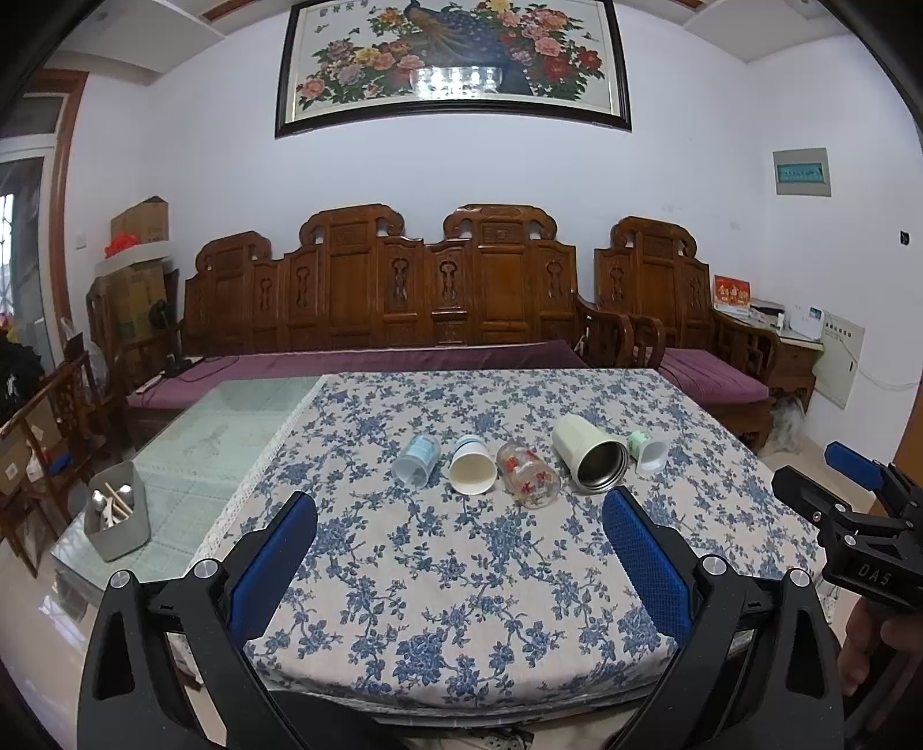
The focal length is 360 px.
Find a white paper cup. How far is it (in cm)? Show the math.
Position in the image: (473, 465)
Edge pixels: (450, 460), (497, 473)
Size in the image = sqrt((497 - 450)^2 + (473 - 460)^2) = 49 px
True size: about 7.1 cm
Depth = focal length * true size / size in the image = 360 * 7.1 / 49 = 52.2 cm
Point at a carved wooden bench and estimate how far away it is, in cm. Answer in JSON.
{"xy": [381, 289], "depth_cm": 154.8}
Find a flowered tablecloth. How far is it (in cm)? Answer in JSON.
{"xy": [462, 577], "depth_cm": 37.3}
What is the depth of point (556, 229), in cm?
149.0
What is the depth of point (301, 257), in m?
1.514
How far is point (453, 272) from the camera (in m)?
1.539
